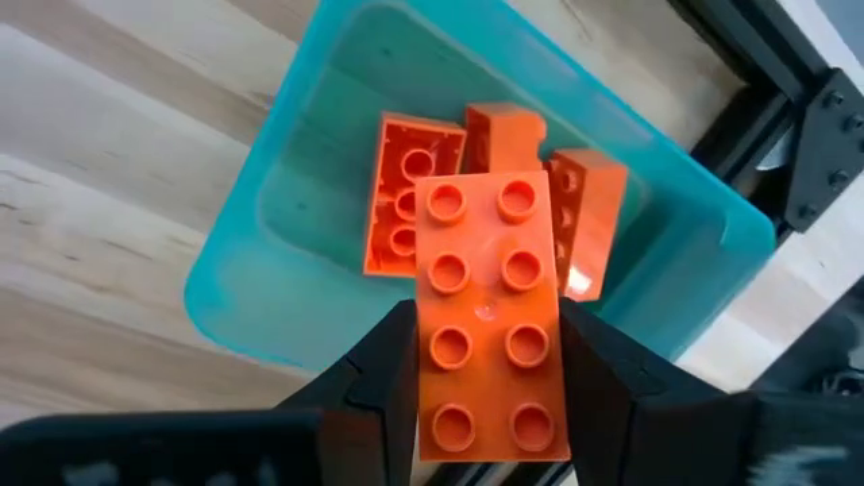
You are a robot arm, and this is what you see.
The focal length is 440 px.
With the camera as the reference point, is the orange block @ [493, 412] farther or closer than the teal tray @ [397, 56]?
closer

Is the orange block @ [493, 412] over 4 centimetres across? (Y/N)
N

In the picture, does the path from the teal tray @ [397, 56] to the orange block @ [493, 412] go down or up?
down

